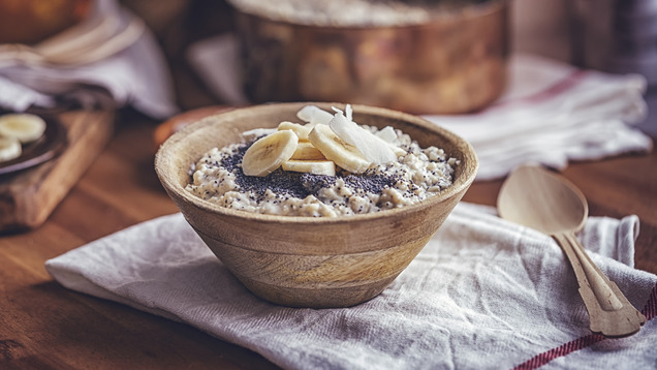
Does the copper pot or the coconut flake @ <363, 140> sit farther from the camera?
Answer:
copper pot
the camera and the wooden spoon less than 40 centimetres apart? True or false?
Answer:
false
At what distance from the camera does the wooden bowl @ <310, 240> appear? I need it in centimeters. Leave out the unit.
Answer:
56.1
